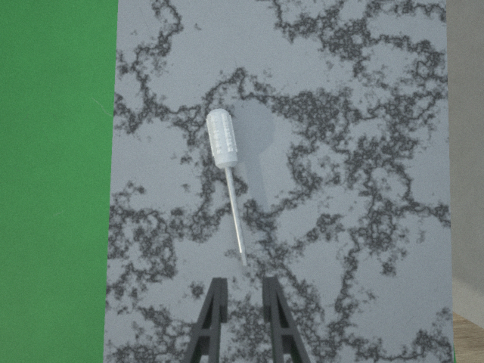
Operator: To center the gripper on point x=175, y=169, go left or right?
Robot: left
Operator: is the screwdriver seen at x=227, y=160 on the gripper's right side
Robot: no
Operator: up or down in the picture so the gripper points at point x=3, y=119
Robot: up
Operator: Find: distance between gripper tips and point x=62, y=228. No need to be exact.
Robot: 7 inches
